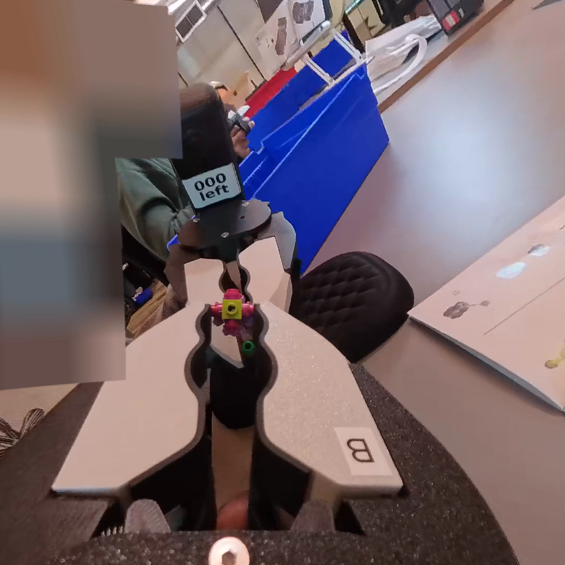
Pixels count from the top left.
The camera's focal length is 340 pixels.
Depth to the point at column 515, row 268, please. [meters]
0.215 meters

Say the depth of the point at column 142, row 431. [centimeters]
6.6 centimeters

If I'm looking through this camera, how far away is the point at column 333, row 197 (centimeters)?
42.6 centimeters

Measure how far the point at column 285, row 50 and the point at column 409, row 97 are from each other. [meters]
0.762 meters

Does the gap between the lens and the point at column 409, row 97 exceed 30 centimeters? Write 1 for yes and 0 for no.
1

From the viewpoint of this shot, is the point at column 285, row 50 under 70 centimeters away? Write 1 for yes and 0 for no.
0

